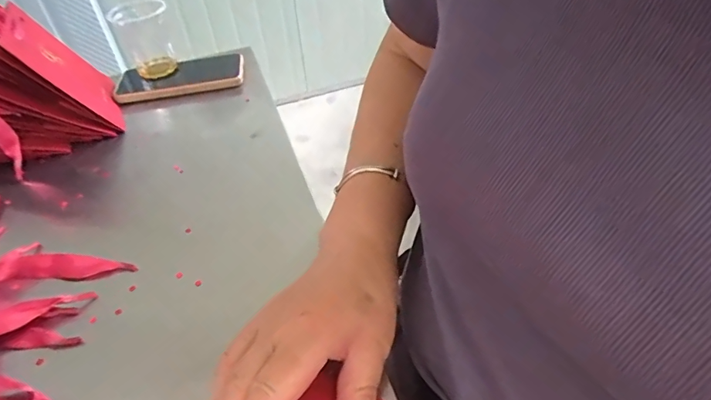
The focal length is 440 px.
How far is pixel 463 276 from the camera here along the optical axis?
24.2cm

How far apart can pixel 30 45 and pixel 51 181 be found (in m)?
0.15

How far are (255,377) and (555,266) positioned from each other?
0.16m

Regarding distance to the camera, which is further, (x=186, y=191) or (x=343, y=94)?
(x=343, y=94)

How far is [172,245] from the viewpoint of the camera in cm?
37.7

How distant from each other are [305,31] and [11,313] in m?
0.44

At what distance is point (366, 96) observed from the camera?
14.69 inches

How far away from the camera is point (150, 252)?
0.37 m

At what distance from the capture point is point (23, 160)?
44.4cm

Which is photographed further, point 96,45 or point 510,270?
point 96,45

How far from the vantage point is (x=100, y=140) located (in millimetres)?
480

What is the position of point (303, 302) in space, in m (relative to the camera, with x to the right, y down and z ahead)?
(-0.030, 0.058, 0.246)

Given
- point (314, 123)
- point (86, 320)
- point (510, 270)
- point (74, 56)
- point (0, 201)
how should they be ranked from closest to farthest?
point (510, 270)
point (86, 320)
point (0, 201)
point (74, 56)
point (314, 123)

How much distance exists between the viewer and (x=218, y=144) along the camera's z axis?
46.4cm

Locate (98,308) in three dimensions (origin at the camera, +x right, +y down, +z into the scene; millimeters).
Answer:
(-196, 83, 314)

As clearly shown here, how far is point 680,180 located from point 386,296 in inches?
5.84

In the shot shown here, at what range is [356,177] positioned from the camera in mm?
317

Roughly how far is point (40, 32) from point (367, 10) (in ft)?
1.36

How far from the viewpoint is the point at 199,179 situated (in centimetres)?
43.4

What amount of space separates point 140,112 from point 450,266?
452 mm

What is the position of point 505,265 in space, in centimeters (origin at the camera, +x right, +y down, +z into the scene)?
(7.7, 3.5, 23.8)

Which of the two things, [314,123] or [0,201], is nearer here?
[0,201]

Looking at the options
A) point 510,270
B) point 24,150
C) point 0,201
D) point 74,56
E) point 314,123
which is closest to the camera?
point 510,270
